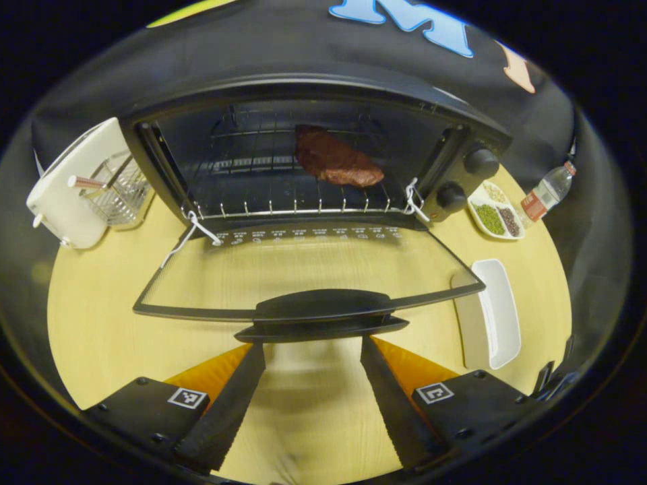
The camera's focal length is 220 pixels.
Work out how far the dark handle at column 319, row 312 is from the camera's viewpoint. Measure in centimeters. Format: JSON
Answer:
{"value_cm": 11.4}
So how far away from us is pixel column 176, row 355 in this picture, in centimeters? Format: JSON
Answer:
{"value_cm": 15.5}
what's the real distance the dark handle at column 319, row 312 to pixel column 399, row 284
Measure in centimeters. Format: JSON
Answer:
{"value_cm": 13.5}
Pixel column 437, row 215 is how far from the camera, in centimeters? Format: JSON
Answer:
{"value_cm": 25.1}
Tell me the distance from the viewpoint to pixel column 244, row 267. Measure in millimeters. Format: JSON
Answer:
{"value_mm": 214}
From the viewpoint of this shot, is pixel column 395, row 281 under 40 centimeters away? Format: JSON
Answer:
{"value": true}
